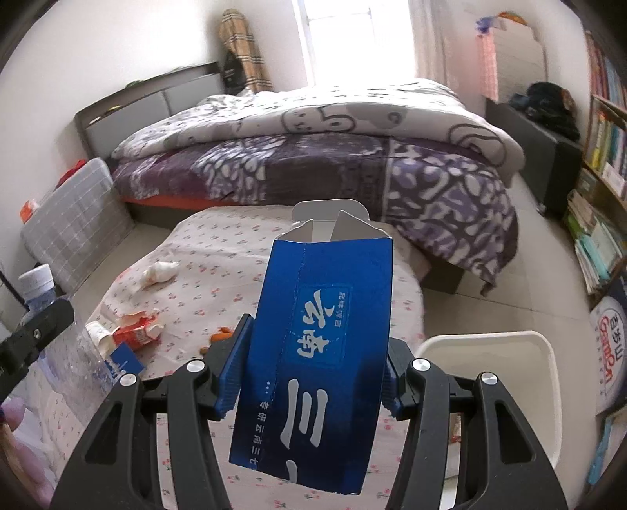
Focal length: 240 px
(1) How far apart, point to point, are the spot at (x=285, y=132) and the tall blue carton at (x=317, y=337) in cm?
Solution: 64
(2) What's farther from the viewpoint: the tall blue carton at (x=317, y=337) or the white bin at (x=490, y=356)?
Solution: white bin
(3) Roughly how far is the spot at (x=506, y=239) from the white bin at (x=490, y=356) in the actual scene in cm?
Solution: 26
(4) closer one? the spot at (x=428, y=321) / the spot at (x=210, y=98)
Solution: spot at (x=428, y=321)
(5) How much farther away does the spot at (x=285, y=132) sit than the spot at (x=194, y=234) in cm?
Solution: 11
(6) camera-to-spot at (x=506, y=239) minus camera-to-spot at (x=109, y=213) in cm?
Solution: -65
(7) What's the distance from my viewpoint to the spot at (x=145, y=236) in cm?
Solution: 109
